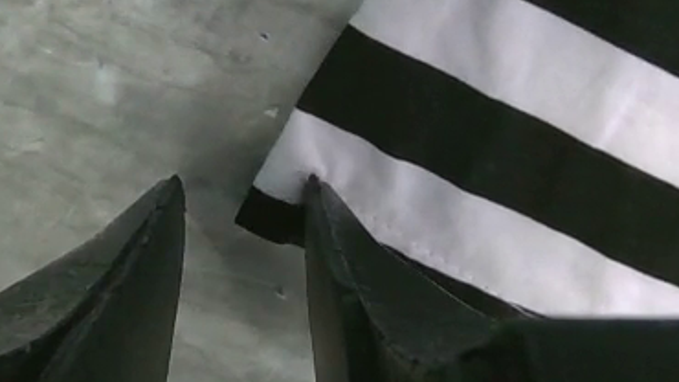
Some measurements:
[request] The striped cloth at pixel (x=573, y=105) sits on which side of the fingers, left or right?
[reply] right
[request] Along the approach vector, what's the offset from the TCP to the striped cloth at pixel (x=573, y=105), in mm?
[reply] 10
